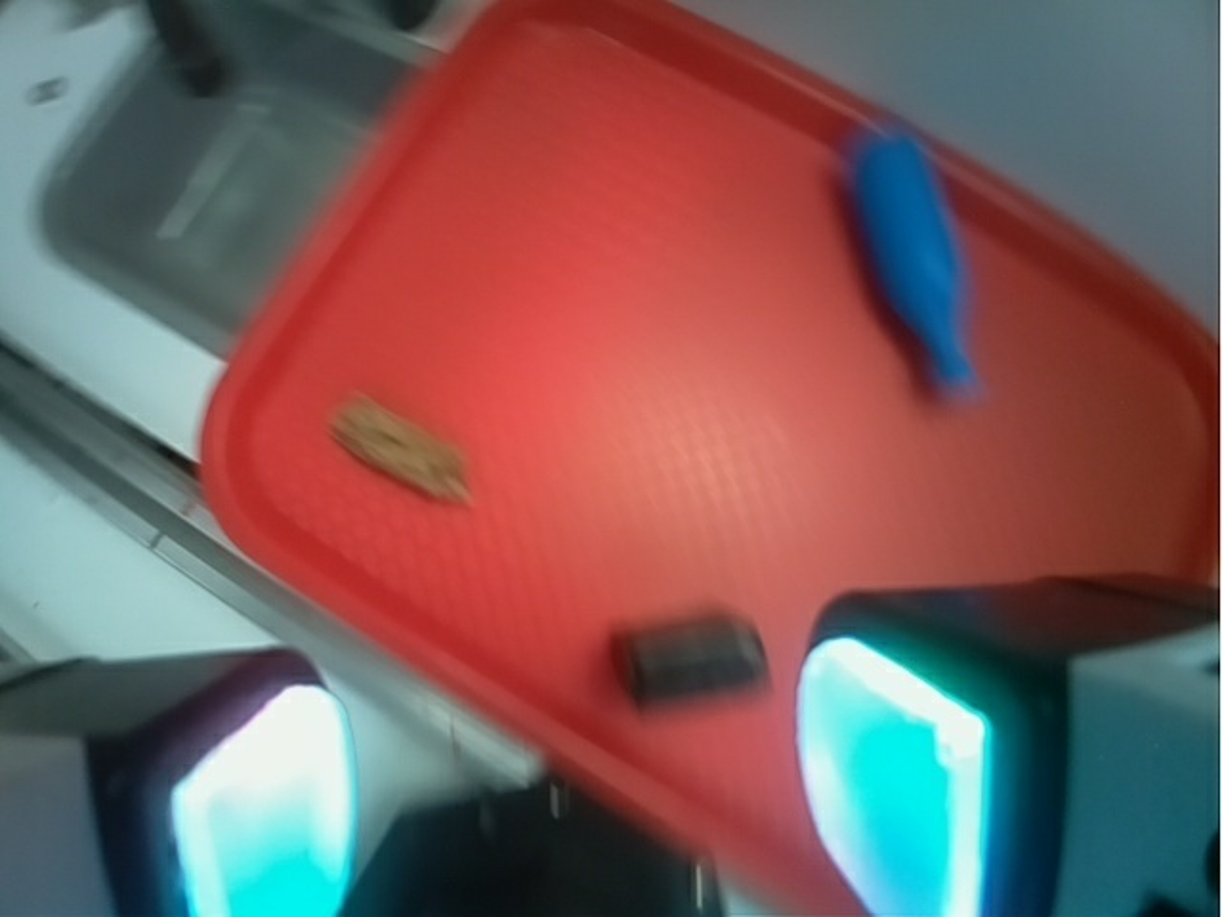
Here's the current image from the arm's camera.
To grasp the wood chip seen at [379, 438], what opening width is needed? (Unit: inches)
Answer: Close to 0.8 inches.
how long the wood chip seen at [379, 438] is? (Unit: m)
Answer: Approximately 0.062 meters.
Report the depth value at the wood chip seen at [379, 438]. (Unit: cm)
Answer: It's about 25.0 centimeters away.
